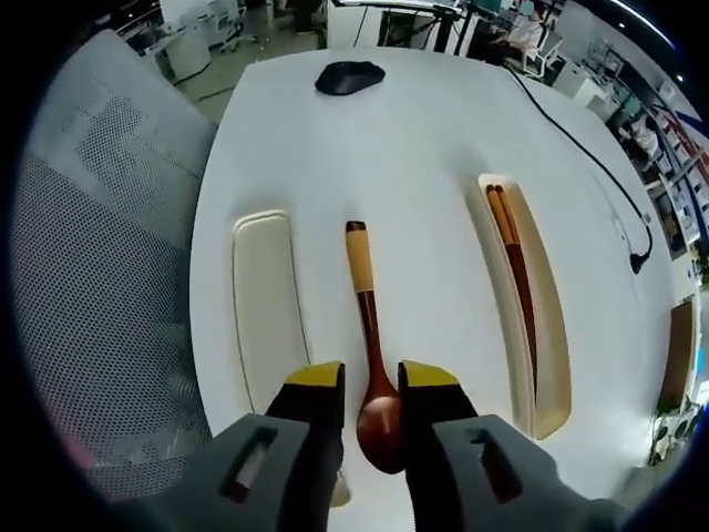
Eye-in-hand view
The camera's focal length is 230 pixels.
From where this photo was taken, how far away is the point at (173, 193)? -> about 202 mm
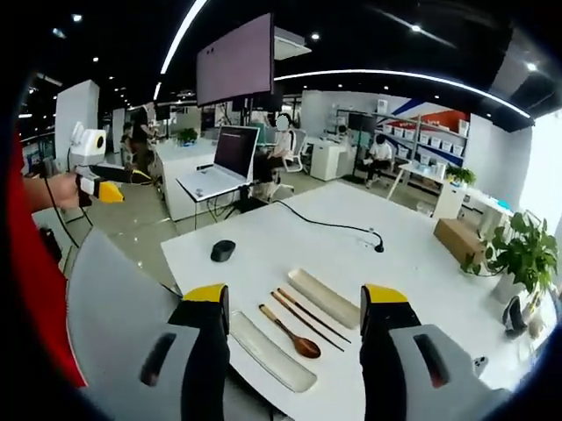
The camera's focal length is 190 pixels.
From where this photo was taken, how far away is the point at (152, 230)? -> about 1906 mm
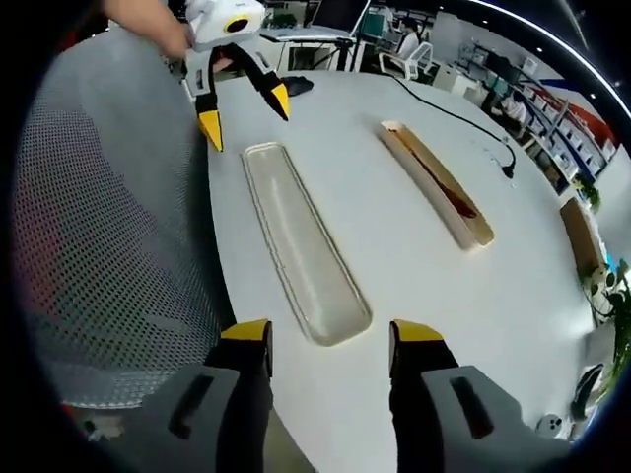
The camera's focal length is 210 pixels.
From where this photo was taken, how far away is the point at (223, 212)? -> about 195 mm
